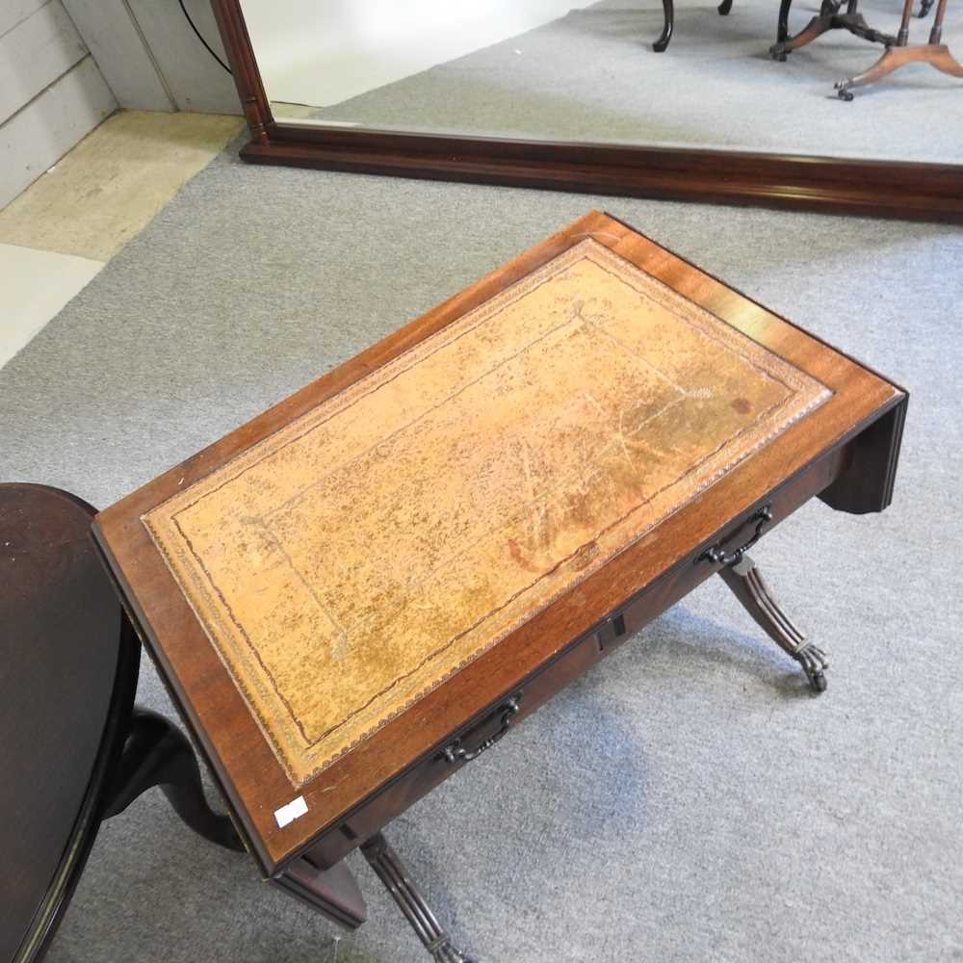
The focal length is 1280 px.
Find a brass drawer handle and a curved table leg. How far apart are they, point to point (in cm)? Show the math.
Brass drawer handle: at (487, 743), depth ≈ 129.4 cm
Curved table leg: at (169, 773), depth ≈ 139.8 cm
Offset in the image plane ≈ 35.1 cm
Depth offset = 139.8 - 129.4 = 10.4 cm
Total distance = sqrt(offset in the image plane^2 + depth offset^2) = sqrt(35.1^2 + 10.4^2) = 36.6 cm
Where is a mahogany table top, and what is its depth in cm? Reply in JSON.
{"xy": [455, 508], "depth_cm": 135.2}
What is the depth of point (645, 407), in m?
1.390
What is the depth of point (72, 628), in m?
1.383
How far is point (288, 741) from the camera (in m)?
1.226
